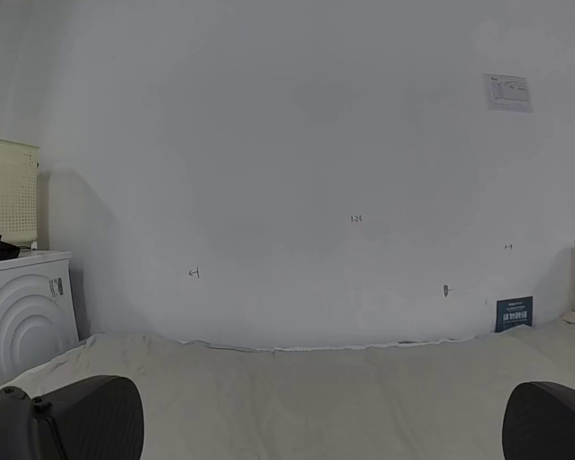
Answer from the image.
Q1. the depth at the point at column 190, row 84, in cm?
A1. 125.7 cm.

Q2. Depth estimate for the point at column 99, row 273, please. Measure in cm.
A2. 136.8 cm.

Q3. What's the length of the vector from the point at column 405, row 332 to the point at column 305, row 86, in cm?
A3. 103.1 cm.

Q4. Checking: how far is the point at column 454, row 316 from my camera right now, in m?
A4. 1.107 m.

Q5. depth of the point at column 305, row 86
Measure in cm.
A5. 117.9 cm.

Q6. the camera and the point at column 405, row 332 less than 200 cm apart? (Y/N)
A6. Y.

